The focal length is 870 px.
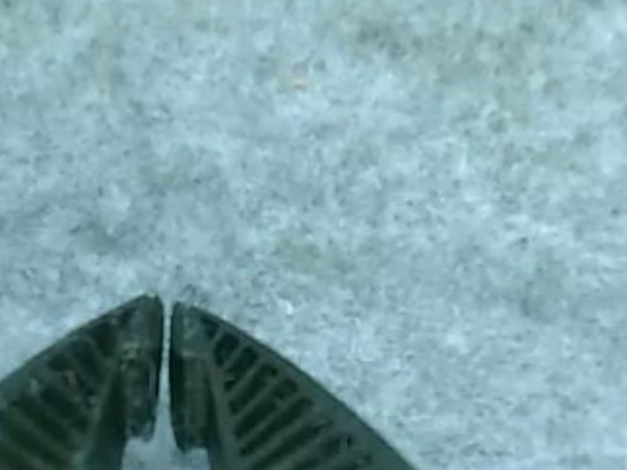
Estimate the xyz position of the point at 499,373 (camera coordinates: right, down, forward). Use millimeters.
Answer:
(29, 21, 142)

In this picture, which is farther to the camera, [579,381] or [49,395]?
[579,381]

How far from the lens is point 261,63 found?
0.456ft

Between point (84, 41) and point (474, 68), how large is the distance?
6.3 cm

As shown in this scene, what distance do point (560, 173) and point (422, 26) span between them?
33mm

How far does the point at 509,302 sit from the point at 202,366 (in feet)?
0.18

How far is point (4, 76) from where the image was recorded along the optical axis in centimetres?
13.4

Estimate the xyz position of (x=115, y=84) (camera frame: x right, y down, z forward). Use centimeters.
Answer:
(-3.1, -2.4, 13.6)

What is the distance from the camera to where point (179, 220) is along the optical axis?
0.14 meters

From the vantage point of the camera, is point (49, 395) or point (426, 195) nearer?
point (49, 395)

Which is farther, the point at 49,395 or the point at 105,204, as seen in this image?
the point at 105,204

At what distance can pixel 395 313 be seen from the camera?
140mm

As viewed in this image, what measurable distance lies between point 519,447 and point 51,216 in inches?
3.16

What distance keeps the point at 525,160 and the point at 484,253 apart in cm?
1.7

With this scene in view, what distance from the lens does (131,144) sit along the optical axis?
5.34 inches

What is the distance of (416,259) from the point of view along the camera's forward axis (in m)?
0.14

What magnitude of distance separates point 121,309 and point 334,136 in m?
0.04

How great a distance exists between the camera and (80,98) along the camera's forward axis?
0.14 metres

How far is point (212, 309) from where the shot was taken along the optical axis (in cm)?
13.6

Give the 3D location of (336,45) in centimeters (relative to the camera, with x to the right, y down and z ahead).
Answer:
(0.4, -3.1, 14.1)

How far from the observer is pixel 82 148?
0.442 ft
